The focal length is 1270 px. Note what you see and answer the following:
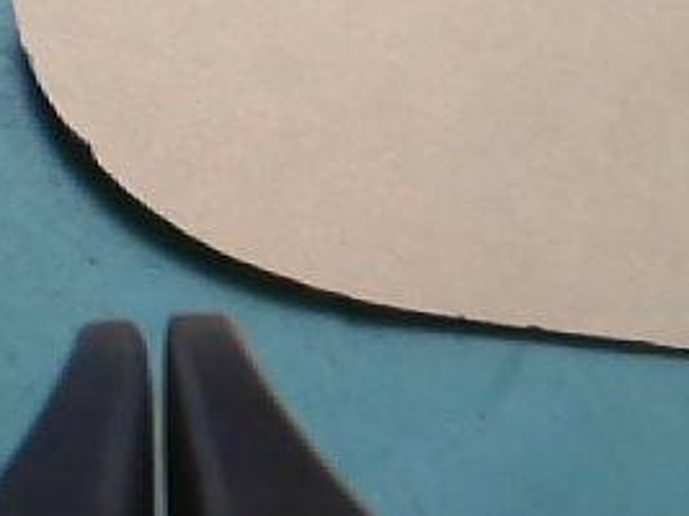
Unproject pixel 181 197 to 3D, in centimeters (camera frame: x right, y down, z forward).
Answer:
(-3.8, -1.4, 30.1)

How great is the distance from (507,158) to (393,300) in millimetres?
50

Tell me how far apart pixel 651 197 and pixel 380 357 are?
3.16 inches

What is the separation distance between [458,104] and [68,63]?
9.9 centimetres

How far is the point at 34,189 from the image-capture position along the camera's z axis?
297 millimetres

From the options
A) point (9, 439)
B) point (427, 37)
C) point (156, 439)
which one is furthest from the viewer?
point (427, 37)

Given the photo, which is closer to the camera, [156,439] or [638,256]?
[156,439]

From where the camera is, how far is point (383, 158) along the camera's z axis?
1.033ft

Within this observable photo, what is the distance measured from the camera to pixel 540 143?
0.324m

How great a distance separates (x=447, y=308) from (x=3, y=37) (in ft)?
0.425

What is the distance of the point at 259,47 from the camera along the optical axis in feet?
1.072

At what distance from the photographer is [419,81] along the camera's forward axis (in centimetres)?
32.8

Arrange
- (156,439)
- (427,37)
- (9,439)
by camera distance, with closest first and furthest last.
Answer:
(156,439), (9,439), (427,37)

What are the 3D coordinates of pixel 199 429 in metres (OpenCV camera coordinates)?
(-0.011, 0.013, 0.096)

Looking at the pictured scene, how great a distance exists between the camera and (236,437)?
9.5cm

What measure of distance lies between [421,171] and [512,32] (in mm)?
52

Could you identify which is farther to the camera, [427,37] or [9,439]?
[427,37]

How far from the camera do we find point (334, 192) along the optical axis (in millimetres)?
308

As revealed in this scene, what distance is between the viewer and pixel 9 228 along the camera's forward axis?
29.1 cm

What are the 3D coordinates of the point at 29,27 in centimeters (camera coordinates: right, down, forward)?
(-8.1, -5.9, 32.0)

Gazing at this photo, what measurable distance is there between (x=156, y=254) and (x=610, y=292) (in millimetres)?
103

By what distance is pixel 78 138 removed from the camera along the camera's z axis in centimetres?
30.5
